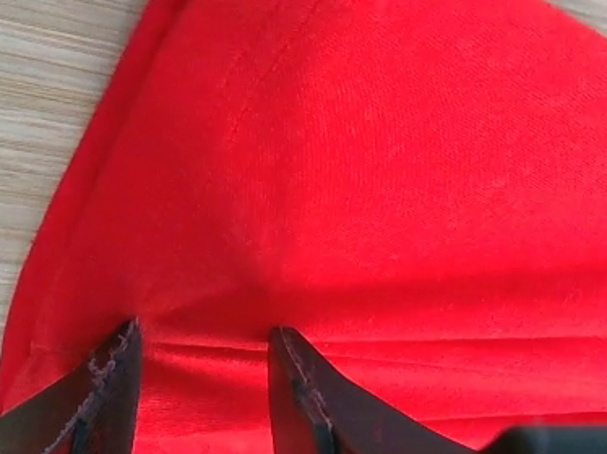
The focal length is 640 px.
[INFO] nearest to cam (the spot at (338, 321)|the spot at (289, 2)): the spot at (289, 2)
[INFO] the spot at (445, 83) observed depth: 0.142 m
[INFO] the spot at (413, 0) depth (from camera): 0.131 m
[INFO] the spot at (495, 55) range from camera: 0.142 m
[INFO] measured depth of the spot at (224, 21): 0.124 m
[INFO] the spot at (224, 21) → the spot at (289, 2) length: 0.013 m
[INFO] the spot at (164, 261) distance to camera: 0.140 m
